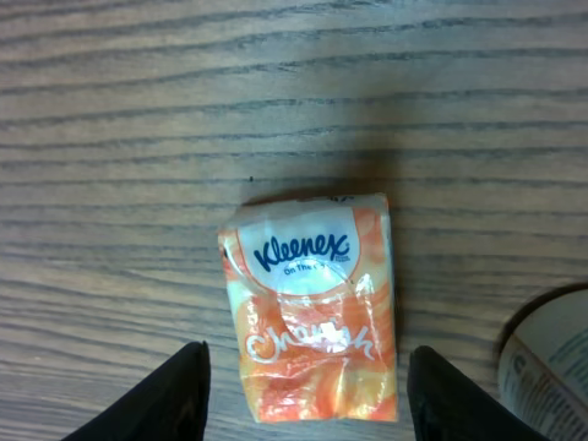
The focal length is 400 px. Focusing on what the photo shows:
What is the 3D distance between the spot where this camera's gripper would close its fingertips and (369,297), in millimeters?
31

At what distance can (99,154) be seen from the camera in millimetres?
144

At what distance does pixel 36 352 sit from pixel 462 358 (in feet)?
0.588

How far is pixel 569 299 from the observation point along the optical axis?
13.1 cm

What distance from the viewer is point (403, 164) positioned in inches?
5.11

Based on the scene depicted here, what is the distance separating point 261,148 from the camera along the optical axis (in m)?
0.135

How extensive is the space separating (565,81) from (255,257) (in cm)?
10.8

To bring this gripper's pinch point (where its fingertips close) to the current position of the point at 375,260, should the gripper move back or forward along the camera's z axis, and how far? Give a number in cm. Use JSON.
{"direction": "forward", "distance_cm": 1.8}

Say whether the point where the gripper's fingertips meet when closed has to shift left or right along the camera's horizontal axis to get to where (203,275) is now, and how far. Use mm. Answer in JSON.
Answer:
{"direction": "left", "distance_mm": 38}

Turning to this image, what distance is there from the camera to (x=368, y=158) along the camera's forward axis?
0.430 feet

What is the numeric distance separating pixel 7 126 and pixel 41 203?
0.096 feet

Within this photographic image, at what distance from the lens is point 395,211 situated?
0.443 feet

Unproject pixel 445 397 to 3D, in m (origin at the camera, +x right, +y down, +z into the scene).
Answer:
(0.027, 0.031, 0.069)

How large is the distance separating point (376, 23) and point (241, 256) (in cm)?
8.1

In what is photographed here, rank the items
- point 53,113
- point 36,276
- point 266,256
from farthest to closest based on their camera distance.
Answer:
point 36,276 → point 53,113 → point 266,256

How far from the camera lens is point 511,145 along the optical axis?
12.3 centimetres

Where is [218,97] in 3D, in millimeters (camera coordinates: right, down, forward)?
(-25, -41, 132)

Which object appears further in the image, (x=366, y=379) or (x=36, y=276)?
(x=36, y=276)

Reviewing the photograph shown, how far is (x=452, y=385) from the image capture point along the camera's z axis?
70 mm

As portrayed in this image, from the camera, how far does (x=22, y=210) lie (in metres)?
0.156

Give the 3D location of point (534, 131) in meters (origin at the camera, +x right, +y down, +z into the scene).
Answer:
(0.076, -0.028, 0.121)

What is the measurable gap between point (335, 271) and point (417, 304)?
48 mm

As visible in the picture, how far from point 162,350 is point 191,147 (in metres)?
0.087

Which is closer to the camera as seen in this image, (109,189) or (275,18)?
(275,18)

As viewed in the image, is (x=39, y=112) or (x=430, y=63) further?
(x=39, y=112)

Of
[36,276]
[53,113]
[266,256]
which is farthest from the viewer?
[36,276]

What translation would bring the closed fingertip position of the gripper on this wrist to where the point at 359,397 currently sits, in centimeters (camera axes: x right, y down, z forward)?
(1.7, 2.4, 3.5)
